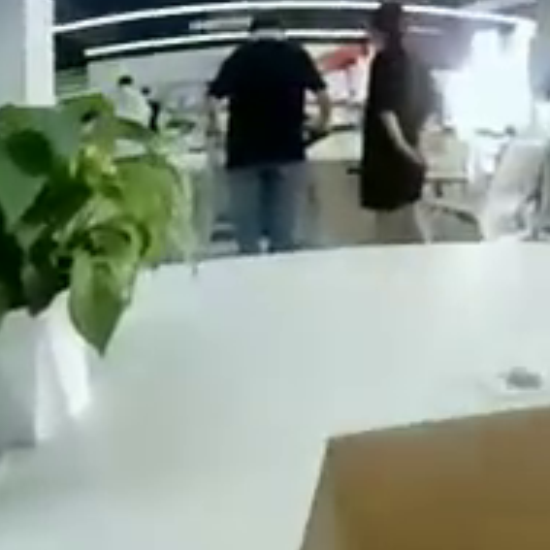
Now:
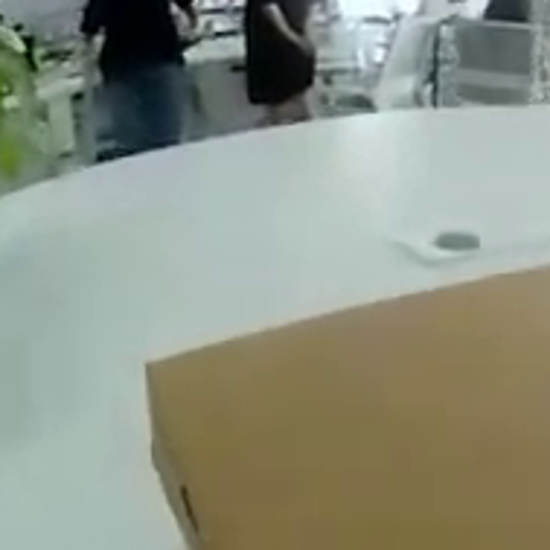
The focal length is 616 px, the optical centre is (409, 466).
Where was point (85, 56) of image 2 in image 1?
[209, 133]
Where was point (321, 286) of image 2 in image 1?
[408, 406]
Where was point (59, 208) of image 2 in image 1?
[186, 294]
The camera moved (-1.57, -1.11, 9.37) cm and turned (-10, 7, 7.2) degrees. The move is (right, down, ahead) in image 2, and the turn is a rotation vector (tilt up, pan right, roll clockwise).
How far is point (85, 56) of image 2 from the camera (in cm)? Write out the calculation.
Same point in image 1: (209, 133)
Lens distortion: too large to triangulate
Estimated depth ~ 192.9 cm
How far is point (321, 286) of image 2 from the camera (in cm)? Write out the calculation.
Same point in image 1: (408, 406)
Lens distortion: too large to triangulate
Estimated depth ~ 42.9 cm
